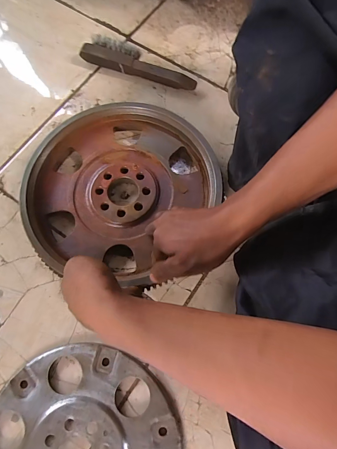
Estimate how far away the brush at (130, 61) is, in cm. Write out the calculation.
Opposite edges: (83, 45), (196, 83)
Actual size across the view: about 23.5 cm
Apparent size = sqrt((196 - 83)^2 + (83 - 45)^2) = 119 px
Focal length: about 290 px
Depth = focal length * actual size / apparent size = 290 * 23.5 / 119 = 57.3 cm
